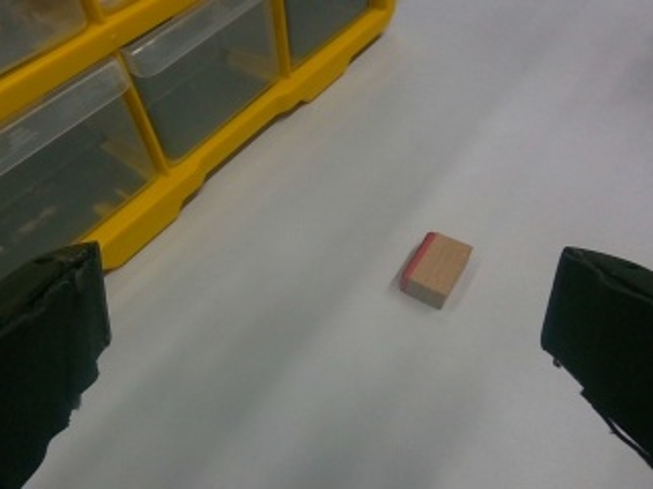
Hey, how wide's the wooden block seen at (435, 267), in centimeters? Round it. 3 cm
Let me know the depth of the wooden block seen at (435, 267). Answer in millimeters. 228 mm
